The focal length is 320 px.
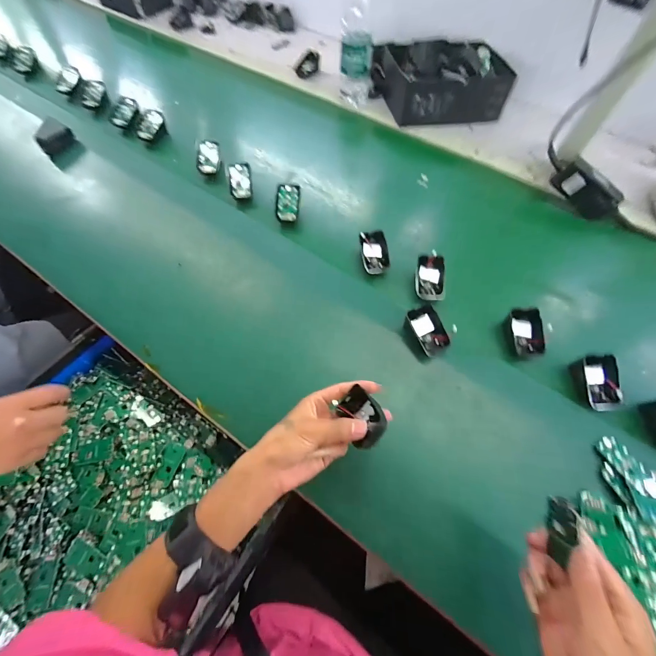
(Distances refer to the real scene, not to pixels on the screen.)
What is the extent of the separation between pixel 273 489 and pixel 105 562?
30.6 cm

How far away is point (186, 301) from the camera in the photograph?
0.483m

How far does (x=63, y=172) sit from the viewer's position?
25.42 inches

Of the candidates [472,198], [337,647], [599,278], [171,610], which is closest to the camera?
[171,610]

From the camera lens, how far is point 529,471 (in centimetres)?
39.1

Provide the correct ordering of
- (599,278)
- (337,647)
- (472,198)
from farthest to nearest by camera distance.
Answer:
(472,198), (599,278), (337,647)

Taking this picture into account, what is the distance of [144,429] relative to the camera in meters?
0.502

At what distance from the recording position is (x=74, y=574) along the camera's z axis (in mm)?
426

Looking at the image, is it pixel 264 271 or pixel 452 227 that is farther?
pixel 452 227

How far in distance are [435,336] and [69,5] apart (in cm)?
197.0

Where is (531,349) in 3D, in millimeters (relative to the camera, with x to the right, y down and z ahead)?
(290, 31, 451)

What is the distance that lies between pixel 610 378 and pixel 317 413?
395 millimetres

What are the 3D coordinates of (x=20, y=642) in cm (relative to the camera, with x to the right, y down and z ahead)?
(-22.9, 23.5, 23.6)

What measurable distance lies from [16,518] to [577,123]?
3.506 ft

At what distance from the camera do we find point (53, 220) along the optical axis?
1.923ft

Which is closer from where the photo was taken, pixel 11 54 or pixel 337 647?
pixel 337 647

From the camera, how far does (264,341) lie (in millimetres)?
538

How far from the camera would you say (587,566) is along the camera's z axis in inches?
9.84

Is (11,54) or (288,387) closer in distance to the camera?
(288,387)

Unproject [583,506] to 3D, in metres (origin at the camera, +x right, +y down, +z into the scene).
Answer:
(0.293, 0.205, 0.362)

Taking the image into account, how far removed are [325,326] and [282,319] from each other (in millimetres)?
76

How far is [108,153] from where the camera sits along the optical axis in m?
0.678

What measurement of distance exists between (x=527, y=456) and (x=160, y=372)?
1.640 ft
